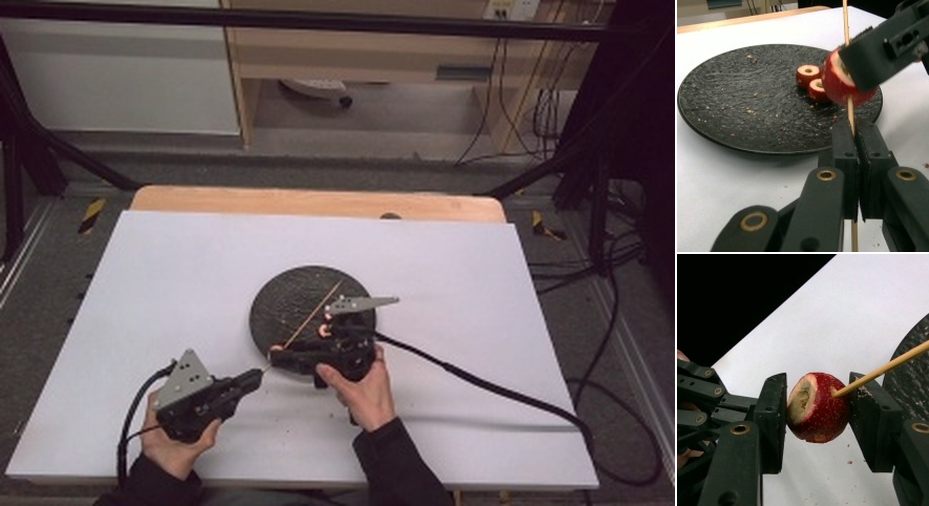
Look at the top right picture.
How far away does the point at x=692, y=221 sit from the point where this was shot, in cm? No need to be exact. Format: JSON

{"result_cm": 16}

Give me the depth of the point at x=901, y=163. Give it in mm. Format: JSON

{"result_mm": 200}

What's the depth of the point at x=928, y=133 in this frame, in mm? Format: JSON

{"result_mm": 230}

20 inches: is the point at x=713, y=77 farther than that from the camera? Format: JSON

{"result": false}

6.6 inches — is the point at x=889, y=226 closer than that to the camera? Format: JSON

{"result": true}

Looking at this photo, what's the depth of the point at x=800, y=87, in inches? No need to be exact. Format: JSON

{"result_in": 11}

